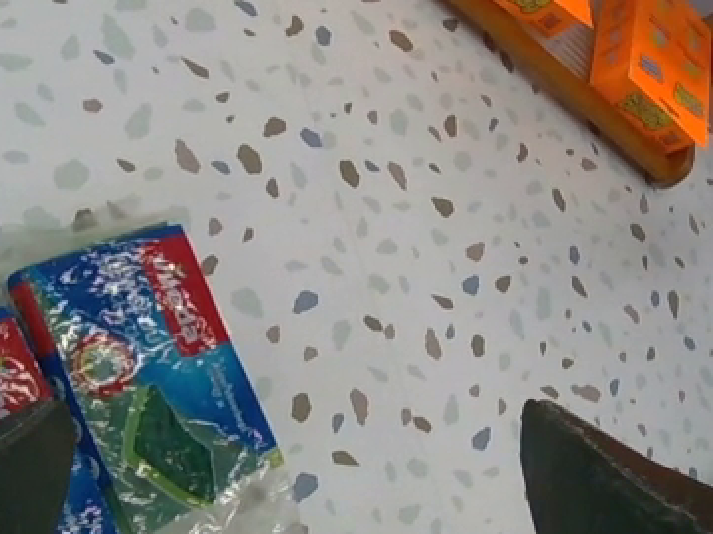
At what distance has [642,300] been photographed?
2.090 ft

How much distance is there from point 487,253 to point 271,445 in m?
0.27

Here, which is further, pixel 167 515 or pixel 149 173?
pixel 149 173

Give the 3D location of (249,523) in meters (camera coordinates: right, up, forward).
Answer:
(-0.053, -0.127, 0.379)

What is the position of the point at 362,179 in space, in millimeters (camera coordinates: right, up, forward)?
(4, 55, 495)

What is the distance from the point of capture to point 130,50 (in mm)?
424

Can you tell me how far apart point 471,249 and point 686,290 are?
25.6cm

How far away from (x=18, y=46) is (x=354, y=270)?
21.9 cm

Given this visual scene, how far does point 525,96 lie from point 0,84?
40.4 centimetres

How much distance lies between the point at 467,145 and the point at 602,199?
151 mm

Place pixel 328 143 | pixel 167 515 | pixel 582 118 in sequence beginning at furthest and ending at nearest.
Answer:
pixel 582 118, pixel 328 143, pixel 167 515

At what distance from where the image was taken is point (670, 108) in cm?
63.1

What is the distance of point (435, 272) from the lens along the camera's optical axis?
508 mm

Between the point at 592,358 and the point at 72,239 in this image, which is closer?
the point at 72,239

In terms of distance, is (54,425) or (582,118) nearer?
(54,425)

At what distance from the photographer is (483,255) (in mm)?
540

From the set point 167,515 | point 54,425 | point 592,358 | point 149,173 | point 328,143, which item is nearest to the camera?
point 54,425

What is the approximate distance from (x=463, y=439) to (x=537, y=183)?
22.4cm

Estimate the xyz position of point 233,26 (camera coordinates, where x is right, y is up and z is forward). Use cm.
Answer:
(-7.5, 14.6, 47.3)

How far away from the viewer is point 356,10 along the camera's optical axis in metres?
0.54

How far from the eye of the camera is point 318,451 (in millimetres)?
415

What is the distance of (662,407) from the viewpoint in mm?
606

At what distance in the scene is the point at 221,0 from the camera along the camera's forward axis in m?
0.47
